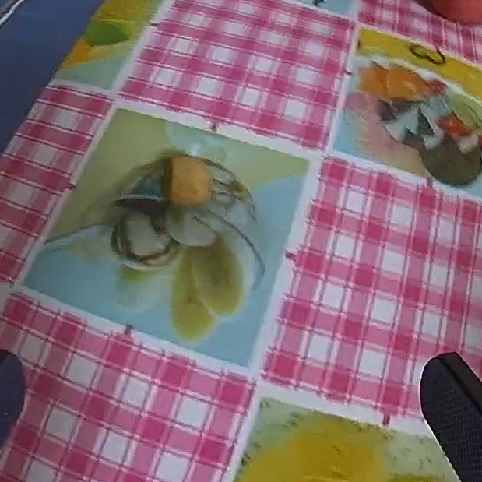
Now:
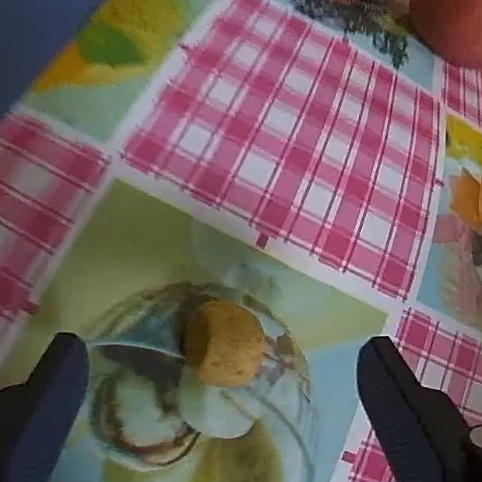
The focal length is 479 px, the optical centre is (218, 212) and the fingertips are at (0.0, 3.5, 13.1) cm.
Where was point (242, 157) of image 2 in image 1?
[197, 81]
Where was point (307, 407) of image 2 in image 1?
[254, 222]
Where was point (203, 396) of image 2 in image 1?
[182, 220]
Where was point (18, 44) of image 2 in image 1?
[46, 45]
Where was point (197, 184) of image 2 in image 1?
[169, 102]
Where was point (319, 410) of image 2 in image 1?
[263, 224]
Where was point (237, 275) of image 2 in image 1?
[198, 148]
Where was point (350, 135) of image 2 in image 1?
[273, 54]
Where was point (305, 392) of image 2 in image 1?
[252, 213]
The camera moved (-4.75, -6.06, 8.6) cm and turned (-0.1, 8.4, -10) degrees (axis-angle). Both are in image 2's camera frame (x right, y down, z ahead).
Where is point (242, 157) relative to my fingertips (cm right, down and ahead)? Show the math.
Same point in image 1: (197, 81)
Lens distortion: small
Corrected for the turn = (197, 81) rotated by (0.1, -8.4, 10) degrees = (150, 70)
Parallax in x = 150 − 242 = -92 px
Pixels from centre = 150 − 218 = -68 px
Depth = (focal length × move right − pixels from centre × move ahead) / parallax = (479 × (-4.75) − (-68) × 8.6) / (-92) = (-2275.25 − (-584.8)) / (-92) = -1690.45 / (-92) = 18.4 cm
Right of the camera = (x − centre x) × depth / focal length = (242 − 218) × 18.4 / 479 = 0.9 cm
Down from the camera = (y − centre y) × depth / focal length = (157 − 212) × 18.4 / 479 = -2.1 cm
Offset = (right, down, depth) − fingertips = (0.9, -2.1, 18.4) − (0.0, 3.5, 13.1) = (0.9, -5.6, 5.3) cm
Between the fingers? no
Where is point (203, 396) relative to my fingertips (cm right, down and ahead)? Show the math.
Same point in image 1: (182, 220)
Lens distortion: noticeable, but triangulation still works here
Corrected for the turn = (182, 220) rotated by (0.1, -8.4, 10) degrees = (110, 207)
Parallax in y = 207 − 396 = -189 px
Pixels from centre = 207 − 212 = -5 px
Depth = (focal length × move down − pixels from centre × move ahead) / parallax = (479 × (-6.06) − (-5) × 8.6) / (-189) = (-2902.74 − (-43)) / (-189) = -2859.74 / (-189) = 15.1 cm
Right of the camera ≈ -0.5 cm
Down from the camera ≈ 6.1 cm
Offset = (right, down, depth) − fingertips = (-0.5, 6.1, 15.1) − (0.0, 3.5, 13.1) = (-0.5, 2.6, 2.0) cm
Between the fingers? no
